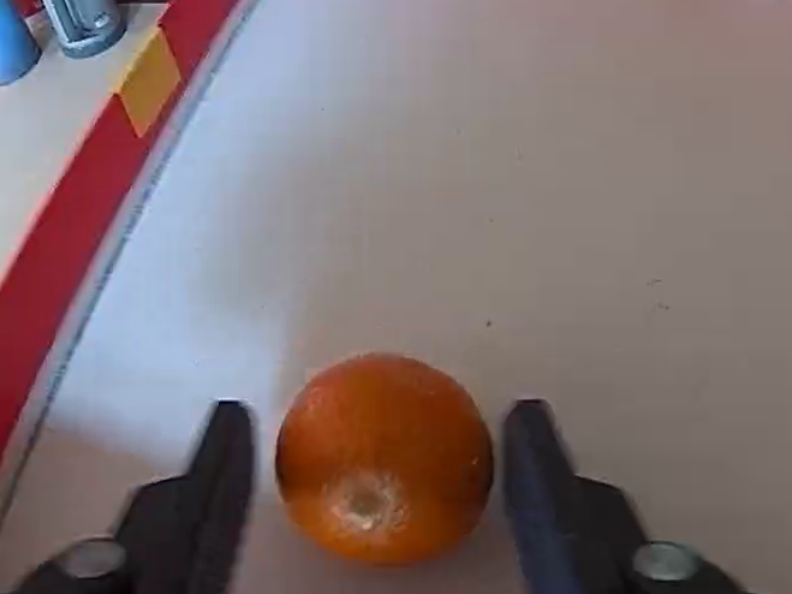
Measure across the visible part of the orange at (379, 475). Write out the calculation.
Physical span ≈ 3.2 cm
Endpoints: (352, 558), (418, 361)
Span in the image = √((418 - 352)² + (558 - 361)²) = 208 px
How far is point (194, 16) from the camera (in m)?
0.195
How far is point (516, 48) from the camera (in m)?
0.206
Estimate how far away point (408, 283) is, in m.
0.158
